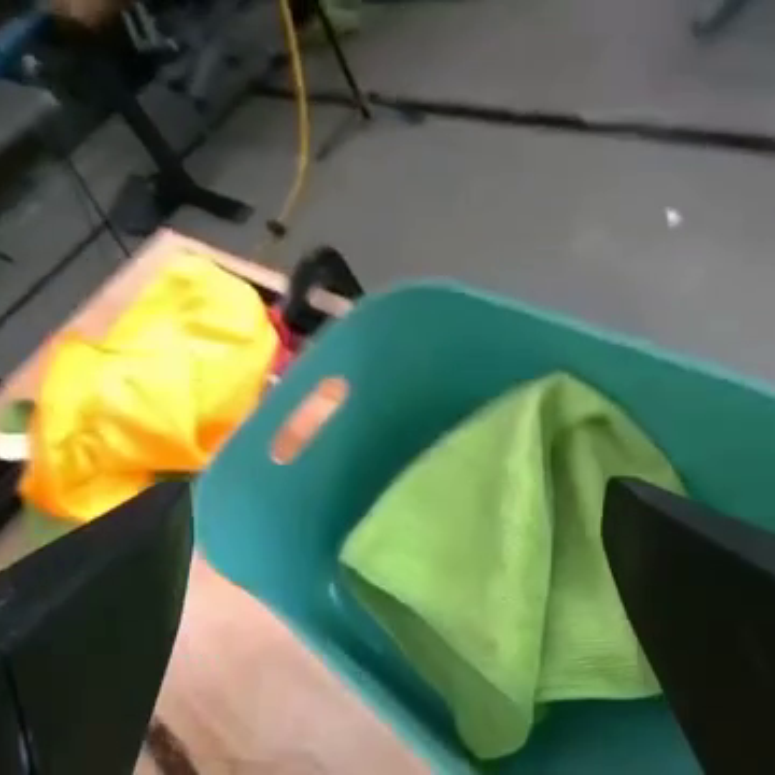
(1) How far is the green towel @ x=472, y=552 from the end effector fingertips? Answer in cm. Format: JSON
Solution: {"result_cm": 21.3}
